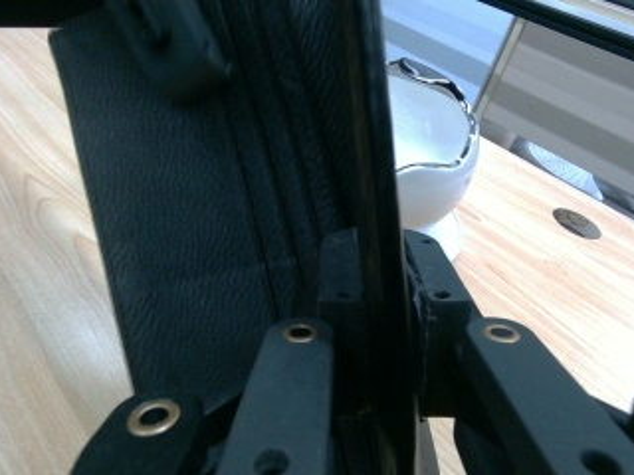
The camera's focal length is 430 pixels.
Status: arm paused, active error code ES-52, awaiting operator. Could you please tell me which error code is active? Error code ES-52
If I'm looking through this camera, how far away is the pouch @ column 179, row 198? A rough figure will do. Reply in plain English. Measured from the camera, the pouch @ column 179, row 198 is 13 cm away.
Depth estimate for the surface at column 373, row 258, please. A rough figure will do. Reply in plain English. Measured from the camera, the surface at column 373, row 258 is 8 cm away.
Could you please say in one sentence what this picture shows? A dark gripper is holding a black, leather-textured item that looks like an open wallet or case above a light wooden table, with a shiny white vessel with a silvery, wavy rim behind it.
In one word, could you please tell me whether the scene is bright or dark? Bright
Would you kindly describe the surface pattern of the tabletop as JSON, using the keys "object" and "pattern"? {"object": "tabletop", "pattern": "wood grain"}
